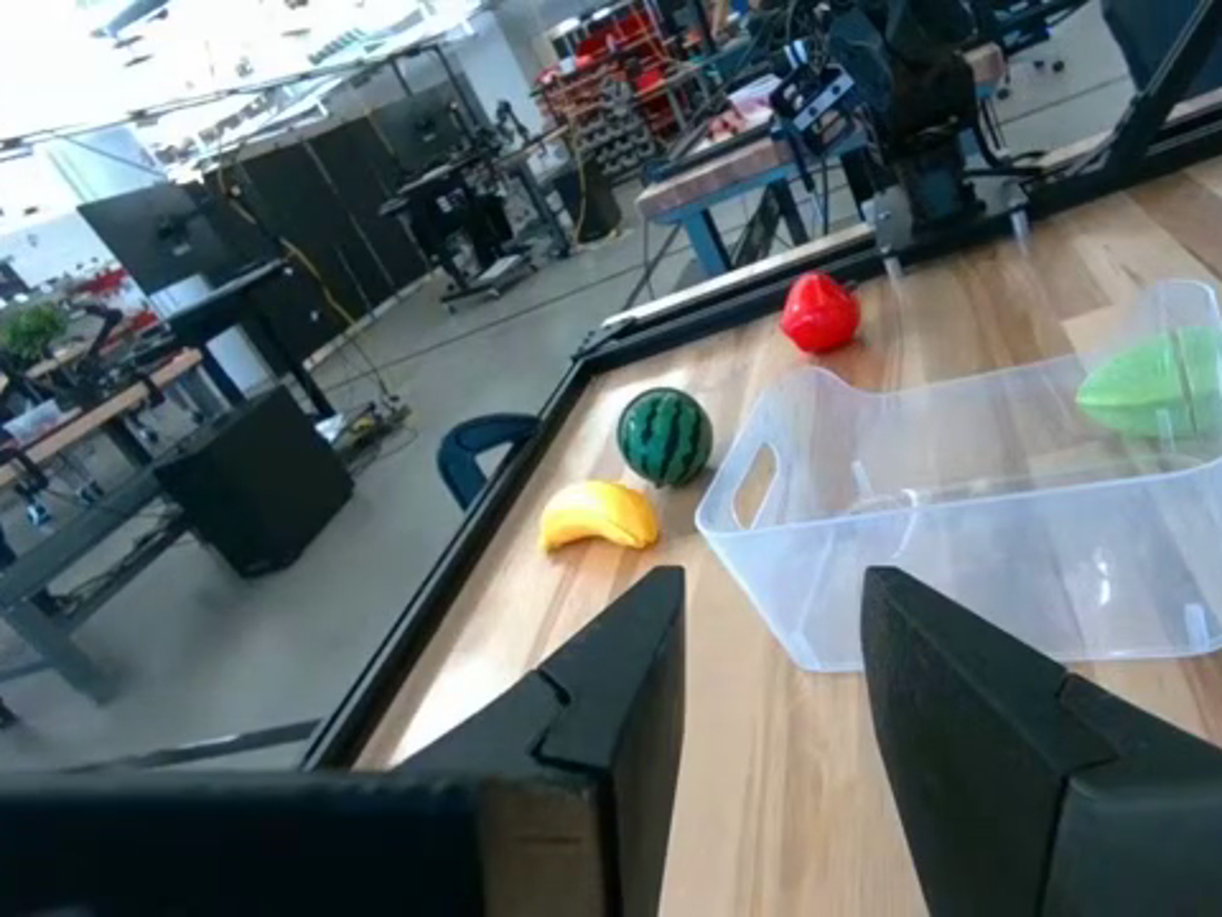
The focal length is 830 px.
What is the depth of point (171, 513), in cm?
330.0
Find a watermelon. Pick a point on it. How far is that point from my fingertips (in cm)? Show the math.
Where the fingertips would meet: at (789, 609), depth ≈ 11.0 cm
Watermelon: at (665, 431), depth ≈ 52.0 cm
Forward = object depth - fingertip depth = 52.0 - 11.0 = 41.0 cm
Right of the fingertips ≈ -4.0 cm
Down from the fingertips ≈ -4.0 cm
Straight-line distance = √(forward² + right² + down²) = √(41.0² + (-4.0)² + (-4.0)²) = 41.4 cm
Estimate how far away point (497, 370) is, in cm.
392.0
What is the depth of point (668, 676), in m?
0.083
